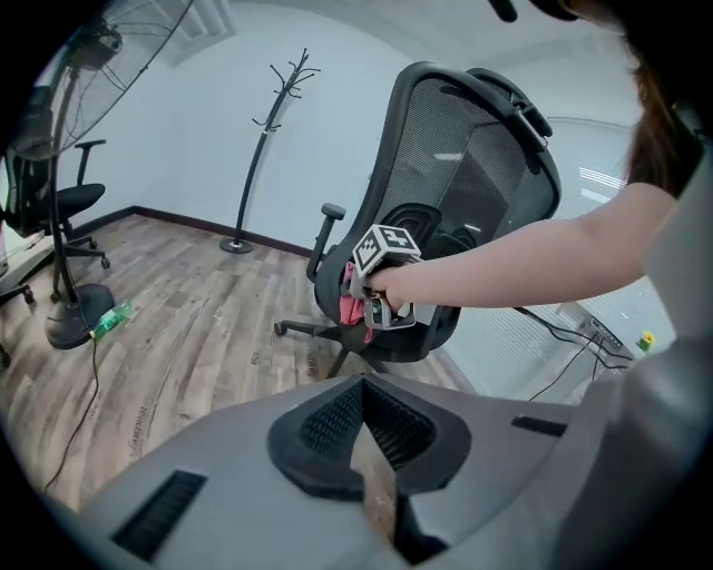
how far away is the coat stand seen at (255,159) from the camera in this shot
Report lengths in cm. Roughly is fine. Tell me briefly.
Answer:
The depth is 104 cm.
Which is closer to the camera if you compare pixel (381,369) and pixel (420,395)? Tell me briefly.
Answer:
Pixel (420,395) is closer to the camera.
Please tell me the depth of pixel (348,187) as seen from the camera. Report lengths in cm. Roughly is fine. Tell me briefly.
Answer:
Maybe 146 cm.
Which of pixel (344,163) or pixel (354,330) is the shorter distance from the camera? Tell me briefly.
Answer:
It's pixel (354,330).
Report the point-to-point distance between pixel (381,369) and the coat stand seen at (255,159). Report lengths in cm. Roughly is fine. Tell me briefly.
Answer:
Approximately 172 cm.
